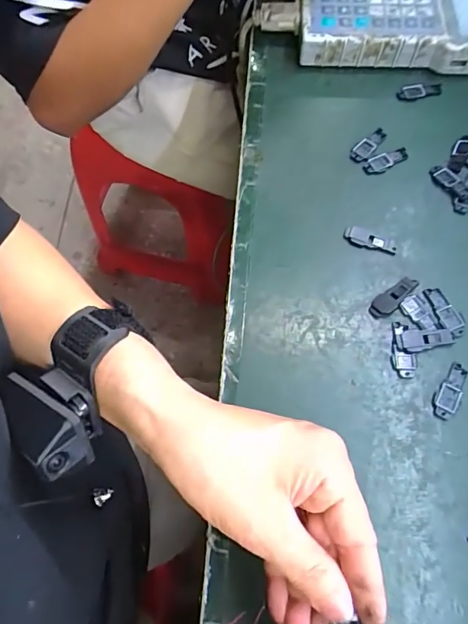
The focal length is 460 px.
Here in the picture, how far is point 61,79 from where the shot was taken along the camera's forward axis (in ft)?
1.43

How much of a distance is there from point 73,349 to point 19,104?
4.259ft

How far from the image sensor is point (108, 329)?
246 millimetres

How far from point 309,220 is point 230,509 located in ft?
0.77

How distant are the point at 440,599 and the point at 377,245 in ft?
0.78

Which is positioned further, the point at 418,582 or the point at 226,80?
the point at 226,80

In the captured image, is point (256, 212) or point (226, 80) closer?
point (256, 212)

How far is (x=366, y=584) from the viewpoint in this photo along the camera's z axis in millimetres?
207

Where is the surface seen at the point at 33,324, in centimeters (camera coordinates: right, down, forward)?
(-11.8, 0.7, 26.7)

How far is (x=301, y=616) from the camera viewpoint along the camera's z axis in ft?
0.72

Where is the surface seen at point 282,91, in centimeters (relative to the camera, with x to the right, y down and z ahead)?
(4.5, -20.3, 42.0)

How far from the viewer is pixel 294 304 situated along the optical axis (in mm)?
334

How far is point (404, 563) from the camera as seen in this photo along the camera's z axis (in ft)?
0.90

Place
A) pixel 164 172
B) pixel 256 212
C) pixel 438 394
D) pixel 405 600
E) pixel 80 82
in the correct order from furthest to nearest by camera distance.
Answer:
pixel 164 172 > pixel 80 82 > pixel 256 212 > pixel 438 394 > pixel 405 600

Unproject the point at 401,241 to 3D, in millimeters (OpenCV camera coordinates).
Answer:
(130, -55, 355)

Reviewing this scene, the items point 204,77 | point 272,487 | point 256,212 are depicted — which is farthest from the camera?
point 204,77

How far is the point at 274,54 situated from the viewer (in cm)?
43.6

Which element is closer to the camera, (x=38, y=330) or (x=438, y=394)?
(x=38, y=330)

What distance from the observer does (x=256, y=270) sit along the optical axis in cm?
34.8

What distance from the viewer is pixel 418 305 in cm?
33.3

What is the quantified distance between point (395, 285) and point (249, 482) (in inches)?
7.84

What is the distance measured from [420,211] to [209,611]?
1.050 feet

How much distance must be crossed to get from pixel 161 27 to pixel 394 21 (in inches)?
8.21
